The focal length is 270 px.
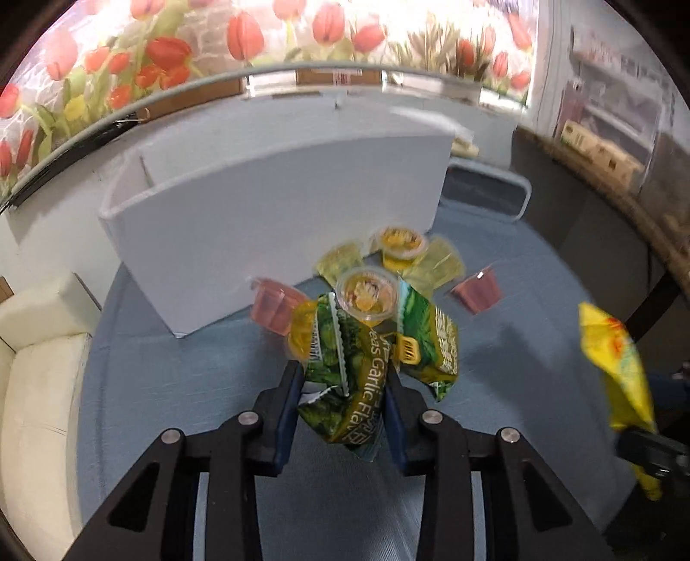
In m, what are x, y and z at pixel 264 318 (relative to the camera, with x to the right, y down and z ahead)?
(-0.053, 0.014, 0.181)

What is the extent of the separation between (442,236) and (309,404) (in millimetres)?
250

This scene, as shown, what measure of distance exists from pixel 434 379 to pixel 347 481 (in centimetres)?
8.1

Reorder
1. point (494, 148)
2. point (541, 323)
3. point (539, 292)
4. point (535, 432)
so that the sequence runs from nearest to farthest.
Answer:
point (535, 432) → point (541, 323) → point (539, 292) → point (494, 148)

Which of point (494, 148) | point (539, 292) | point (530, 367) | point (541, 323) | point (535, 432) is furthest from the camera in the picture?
point (494, 148)

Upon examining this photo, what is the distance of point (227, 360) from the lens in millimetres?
179

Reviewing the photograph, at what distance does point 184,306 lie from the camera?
17.1 centimetres

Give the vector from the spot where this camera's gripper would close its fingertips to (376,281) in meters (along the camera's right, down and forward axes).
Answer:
(0.027, -0.047, 0.061)

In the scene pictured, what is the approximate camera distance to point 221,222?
146 mm

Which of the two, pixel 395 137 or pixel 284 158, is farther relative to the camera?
pixel 395 137

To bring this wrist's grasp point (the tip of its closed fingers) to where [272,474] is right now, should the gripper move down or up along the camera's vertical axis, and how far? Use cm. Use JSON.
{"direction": "down", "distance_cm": 1.8}

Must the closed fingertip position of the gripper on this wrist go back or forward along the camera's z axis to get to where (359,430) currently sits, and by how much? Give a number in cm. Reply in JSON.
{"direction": "back", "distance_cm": 3.5}

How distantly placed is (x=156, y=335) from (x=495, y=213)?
1.399 ft

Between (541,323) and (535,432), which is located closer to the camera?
(535,432)

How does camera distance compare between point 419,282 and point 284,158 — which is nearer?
point 284,158

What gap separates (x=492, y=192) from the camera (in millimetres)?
295

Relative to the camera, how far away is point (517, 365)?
0.177 metres

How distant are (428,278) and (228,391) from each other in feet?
0.576

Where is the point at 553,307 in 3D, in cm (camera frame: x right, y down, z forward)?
(22.8, 0.9, 21.7)

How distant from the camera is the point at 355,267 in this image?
8.42 inches

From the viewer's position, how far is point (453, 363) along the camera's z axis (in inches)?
5.85

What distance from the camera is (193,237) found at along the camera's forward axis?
14.1 cm

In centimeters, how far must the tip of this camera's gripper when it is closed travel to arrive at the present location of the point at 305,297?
6.8

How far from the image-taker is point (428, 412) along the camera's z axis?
0.080 metres

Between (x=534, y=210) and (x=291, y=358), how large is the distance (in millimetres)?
989

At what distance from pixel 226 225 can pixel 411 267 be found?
148 millimetres

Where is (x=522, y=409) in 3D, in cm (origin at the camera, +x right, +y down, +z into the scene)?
(13.7, 8.3, 15.2)
